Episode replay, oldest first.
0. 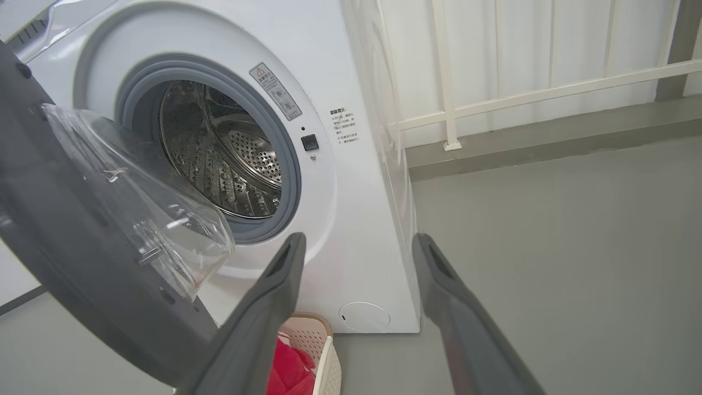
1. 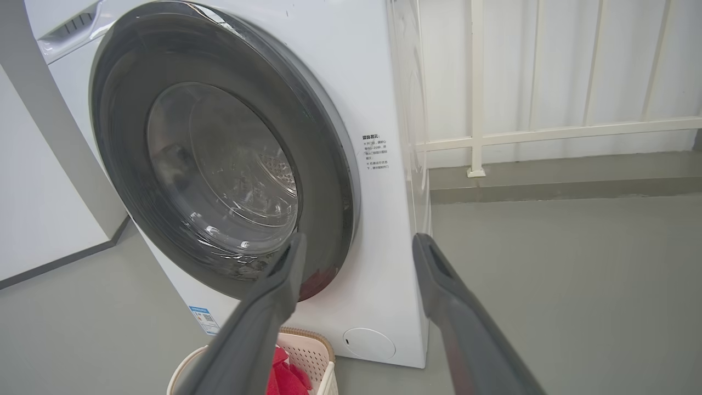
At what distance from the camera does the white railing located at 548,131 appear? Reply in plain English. Around 0.905 m.
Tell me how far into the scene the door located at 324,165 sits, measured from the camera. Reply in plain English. Its depth is about 0.314 m.
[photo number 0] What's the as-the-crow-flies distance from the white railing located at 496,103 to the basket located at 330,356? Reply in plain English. Best guess: 0.973 m.
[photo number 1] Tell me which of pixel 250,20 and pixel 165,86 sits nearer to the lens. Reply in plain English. Closer: pixel 250,20
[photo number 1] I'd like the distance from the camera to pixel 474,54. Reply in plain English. Pixel 474,54 sits about 0.857 m away.
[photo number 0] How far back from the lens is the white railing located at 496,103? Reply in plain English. Roughly 0.957 m from the viewpoint.
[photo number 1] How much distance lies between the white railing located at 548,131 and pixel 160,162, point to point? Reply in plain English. ~1.118 m
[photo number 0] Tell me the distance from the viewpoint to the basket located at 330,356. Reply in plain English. The camera is 0.422 m from the basket located at 330,356.
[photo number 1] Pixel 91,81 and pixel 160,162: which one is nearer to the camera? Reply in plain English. Pixel 91,81 is in front.
